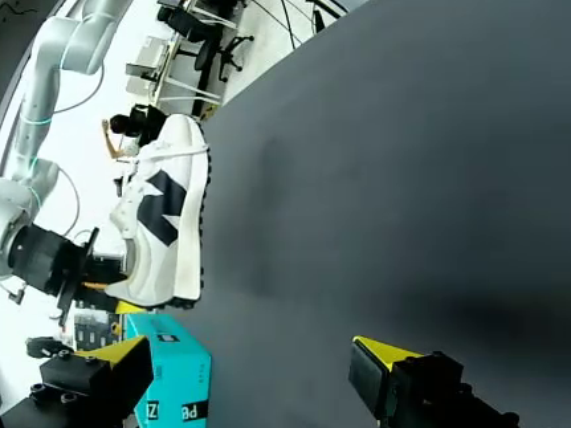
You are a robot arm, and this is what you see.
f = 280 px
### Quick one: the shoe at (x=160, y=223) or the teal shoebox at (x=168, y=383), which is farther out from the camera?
teal shoebox

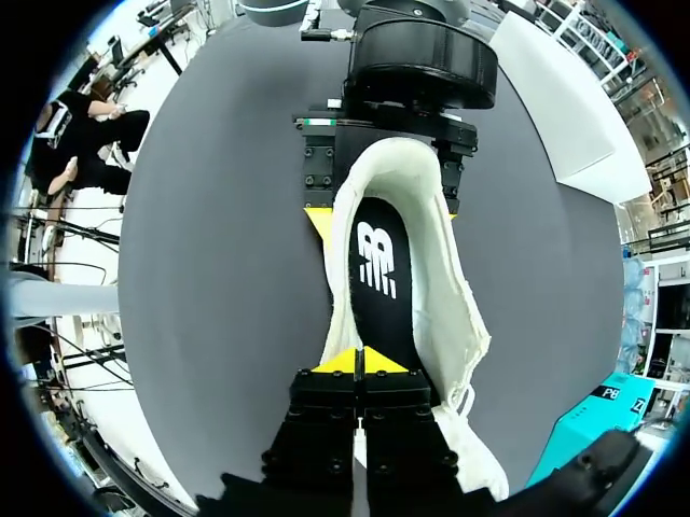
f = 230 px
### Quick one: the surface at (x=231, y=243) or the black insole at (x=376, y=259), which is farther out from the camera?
surface at (x=231, y=243)

